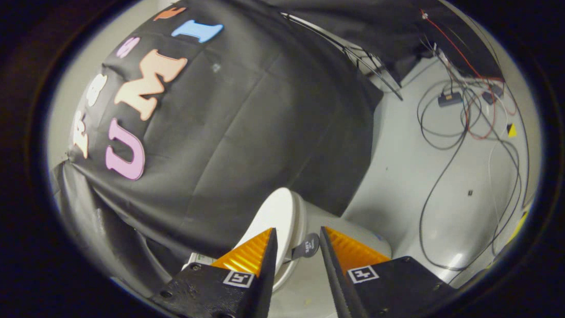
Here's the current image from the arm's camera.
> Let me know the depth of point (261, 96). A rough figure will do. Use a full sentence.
The range from the camera to point (261, 96) is 63 centimeters.
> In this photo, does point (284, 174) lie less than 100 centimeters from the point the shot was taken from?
yes
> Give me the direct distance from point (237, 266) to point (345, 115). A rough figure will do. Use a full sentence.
Measured in 3D, the distance from point (237, 266) to point (345, 115) is 76 centimeters.
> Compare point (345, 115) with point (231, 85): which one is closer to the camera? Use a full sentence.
Of point (345, 115) and point (231, 85), nearest the camera position is point (231, 85).
